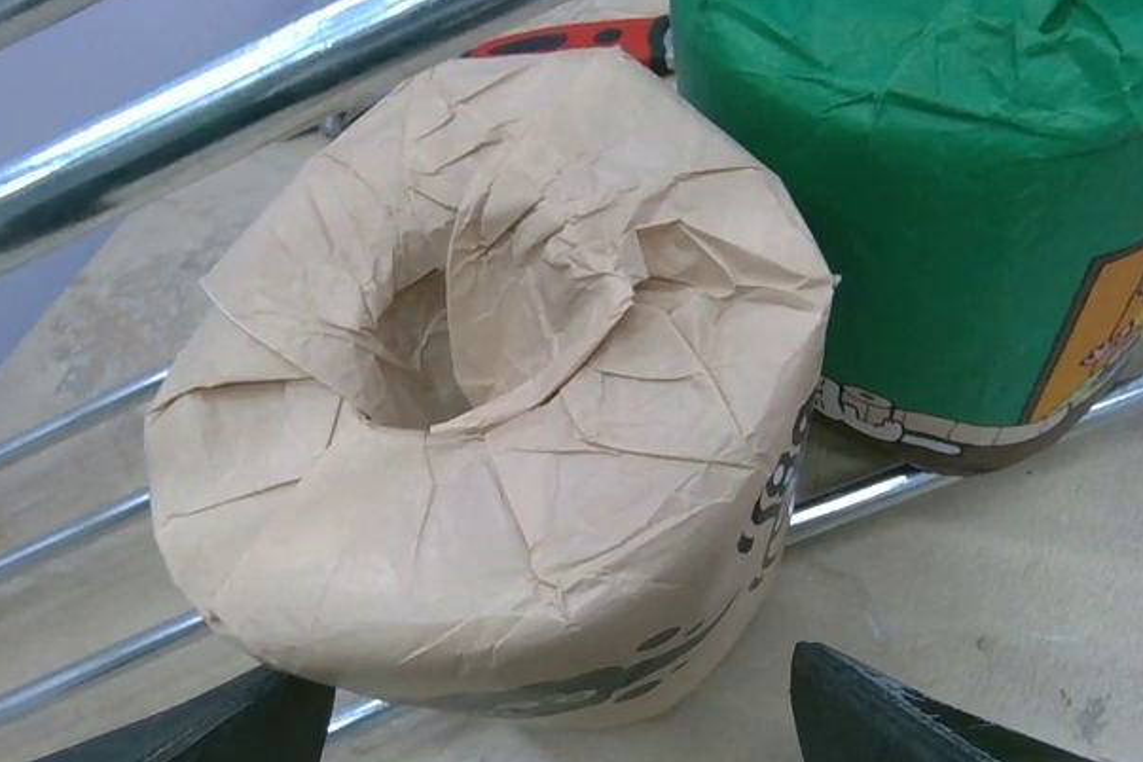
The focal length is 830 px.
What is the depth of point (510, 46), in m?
0.400
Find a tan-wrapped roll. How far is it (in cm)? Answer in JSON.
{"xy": [605, 404], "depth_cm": 11.9}
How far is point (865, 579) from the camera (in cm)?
23.0
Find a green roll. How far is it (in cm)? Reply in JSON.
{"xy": [1003, 131], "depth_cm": 12.1}
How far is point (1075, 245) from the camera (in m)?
0.136
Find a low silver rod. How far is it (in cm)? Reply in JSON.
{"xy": [378, 35], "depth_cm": 8.2}
